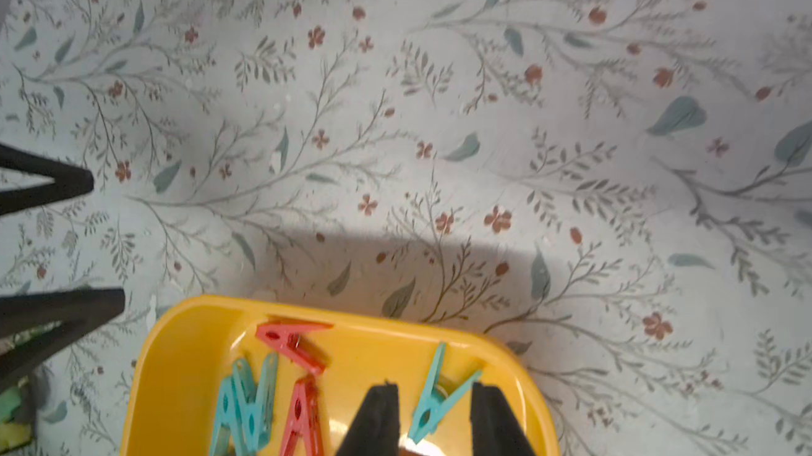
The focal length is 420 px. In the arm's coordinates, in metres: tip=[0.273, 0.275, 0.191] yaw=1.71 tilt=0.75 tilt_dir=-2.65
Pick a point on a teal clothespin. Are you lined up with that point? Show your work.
Teal clothespin: at (439, 400)
Where the gripper would land if lowered vertically: (521, 330)
Gap right in the picture ~ -0.050 m
Gap up in the picture ~ -0.038 m
Picture right, in the arm's axes = (cos(yaw), sin(yaw)) = (cos(1.71), sin(1.71)) = (-0.139, 0.990)
Picture up, in the arm's axes = (-sin(yaw), cos(yaw)) = (-0.990, -0.139)
Move = gap right * picture right + gap up * picture up = -0.050 * (-0.139, 0.990) + (-0.038) * (-0.990, -0.139) = (0.045, -0.044) m
Goal = tip + move = (0.273, 0.275) + (0.045, -0.044) = (0.318, 0.231) m
Distance to move = sqrt(0.045**2 + (-0.044)**2) = 0.063 m
Lined up (within 0.02 m)? 0.063 >= 0.02, so no
